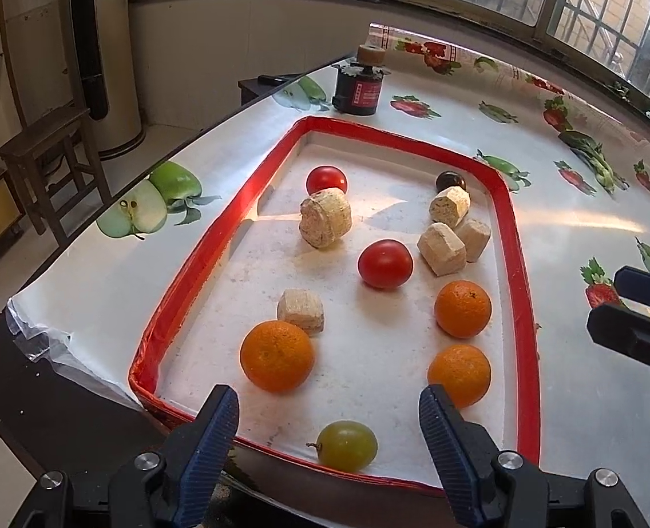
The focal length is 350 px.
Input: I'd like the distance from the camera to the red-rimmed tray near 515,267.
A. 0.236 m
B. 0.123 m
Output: A.
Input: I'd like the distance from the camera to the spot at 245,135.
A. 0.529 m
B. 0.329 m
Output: B.
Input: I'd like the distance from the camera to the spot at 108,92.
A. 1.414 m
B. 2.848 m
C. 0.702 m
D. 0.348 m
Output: A.
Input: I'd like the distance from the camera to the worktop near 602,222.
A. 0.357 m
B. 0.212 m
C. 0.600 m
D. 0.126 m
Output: A.
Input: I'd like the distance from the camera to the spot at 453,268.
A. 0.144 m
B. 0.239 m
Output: B.
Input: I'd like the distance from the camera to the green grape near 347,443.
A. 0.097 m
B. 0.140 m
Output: B.
